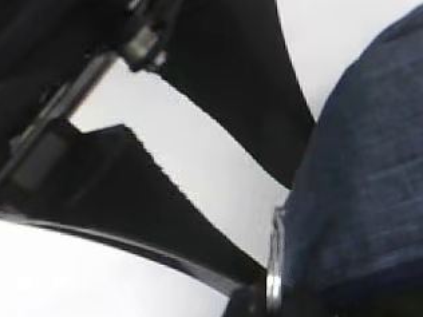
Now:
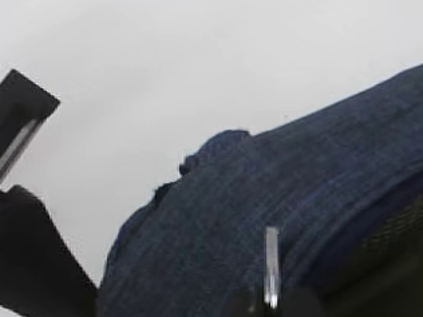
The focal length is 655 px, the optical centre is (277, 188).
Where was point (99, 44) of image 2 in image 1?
out of view
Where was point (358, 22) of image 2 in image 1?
out of view
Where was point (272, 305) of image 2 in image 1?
on the gripper
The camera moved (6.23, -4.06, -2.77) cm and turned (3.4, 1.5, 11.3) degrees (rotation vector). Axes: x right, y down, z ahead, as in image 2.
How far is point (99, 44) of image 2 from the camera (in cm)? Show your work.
Match in image 1: out of view, so can't triangulate
Depth ≈ 50.8 cm
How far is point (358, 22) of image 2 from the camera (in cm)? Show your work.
Match in image 1: out of view, so can't triangulate
Depth ≈ 49.1 cm
